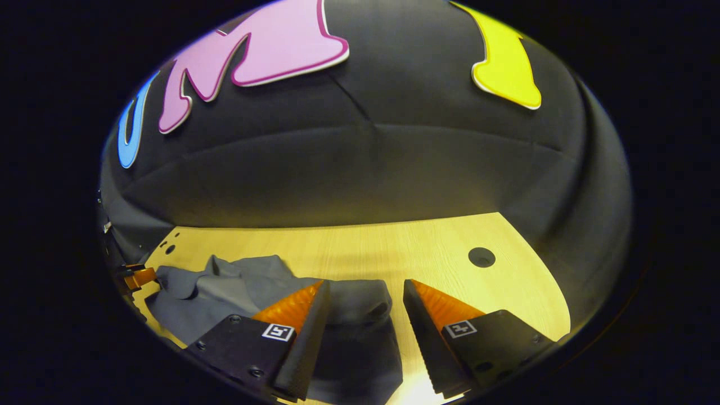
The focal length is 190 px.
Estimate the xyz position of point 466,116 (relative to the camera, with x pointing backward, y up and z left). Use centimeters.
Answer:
(-20.6, 15.7, -16.0)

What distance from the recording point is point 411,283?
0.424ft

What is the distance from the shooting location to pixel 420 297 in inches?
4.23

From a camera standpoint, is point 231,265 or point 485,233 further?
point 485,233

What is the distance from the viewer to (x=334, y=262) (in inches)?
12.12

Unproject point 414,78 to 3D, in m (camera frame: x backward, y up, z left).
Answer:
(-0.169, 0.190, -0.070)

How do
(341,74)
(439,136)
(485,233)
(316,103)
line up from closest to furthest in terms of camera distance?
(341,74) < (316,103) < (439,136) < (485,233)

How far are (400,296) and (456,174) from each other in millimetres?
253

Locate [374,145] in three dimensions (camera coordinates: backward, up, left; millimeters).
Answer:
(-251, 103, -20)

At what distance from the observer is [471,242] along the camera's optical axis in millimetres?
310

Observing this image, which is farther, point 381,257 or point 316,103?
point 381,257

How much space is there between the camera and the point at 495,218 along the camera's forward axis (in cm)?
35.9

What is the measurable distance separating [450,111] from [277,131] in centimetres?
25.4

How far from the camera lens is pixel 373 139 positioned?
9.55 inches

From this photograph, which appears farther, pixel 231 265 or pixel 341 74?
pixel 231 265

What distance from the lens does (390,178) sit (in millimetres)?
298

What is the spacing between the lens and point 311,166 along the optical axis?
0.274 meters

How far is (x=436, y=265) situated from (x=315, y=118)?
12.69 inches

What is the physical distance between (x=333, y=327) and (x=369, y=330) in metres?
0.047

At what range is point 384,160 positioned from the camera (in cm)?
27.0

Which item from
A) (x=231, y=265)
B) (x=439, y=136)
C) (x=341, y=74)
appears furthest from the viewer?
(x=231, y=265)

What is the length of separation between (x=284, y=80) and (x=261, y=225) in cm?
36.3

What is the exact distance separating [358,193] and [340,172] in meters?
0.059
